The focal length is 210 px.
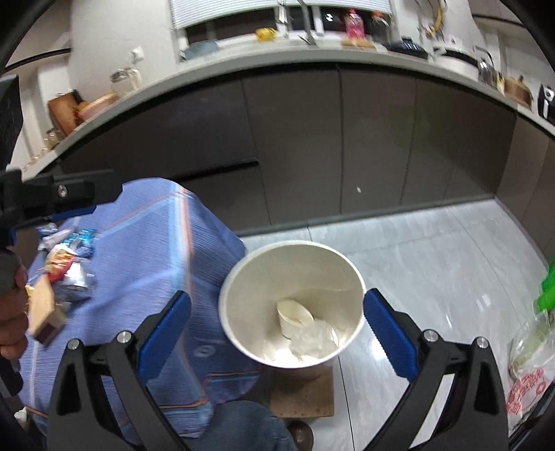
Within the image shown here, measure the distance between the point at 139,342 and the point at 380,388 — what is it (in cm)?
71.5

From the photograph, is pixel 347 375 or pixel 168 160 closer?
pixel 347 375

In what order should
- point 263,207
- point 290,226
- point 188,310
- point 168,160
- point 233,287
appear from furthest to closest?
point 290,226
point 263,207
point 168,160
point 233,287
point 188,310

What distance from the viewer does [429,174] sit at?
859 mm

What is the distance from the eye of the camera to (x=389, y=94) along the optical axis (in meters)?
0.611

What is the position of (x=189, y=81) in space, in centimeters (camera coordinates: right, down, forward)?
(-29.9, -50.5, 54.6)

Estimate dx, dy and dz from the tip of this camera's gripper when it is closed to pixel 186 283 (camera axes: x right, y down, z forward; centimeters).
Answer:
(-9.4, 1.7, 6.8)

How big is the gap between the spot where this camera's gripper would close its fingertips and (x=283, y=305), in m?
0.308

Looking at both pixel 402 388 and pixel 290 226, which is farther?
pixel 290 226

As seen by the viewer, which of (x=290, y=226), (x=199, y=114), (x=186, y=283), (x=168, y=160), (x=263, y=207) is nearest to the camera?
(x=186, y=283)

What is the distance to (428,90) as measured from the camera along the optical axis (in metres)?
0.573

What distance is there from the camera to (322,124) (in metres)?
0.701

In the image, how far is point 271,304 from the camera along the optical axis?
16.12 inches

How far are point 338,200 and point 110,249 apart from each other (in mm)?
894

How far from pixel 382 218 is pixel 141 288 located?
3.596 feet

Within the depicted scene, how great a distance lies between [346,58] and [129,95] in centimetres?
79.4

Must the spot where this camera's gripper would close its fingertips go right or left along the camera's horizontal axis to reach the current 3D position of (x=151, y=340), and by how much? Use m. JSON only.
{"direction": "left", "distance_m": 0.051}

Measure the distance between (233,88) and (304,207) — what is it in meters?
0.593

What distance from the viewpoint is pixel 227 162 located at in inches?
30.82

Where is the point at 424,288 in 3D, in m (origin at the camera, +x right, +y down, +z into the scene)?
(0.595, 0.235, 0.703)

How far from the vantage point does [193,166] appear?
0.773 metres

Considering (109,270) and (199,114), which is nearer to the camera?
(109,270)

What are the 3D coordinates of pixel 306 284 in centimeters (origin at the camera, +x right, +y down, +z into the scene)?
(5.3, 10.2, 39.2)

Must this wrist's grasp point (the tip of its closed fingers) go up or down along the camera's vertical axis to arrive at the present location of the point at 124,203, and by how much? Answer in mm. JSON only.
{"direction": "up", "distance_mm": 93}

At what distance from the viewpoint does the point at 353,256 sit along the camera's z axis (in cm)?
88.8

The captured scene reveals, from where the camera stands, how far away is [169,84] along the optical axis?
537mm

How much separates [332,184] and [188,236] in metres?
0.763
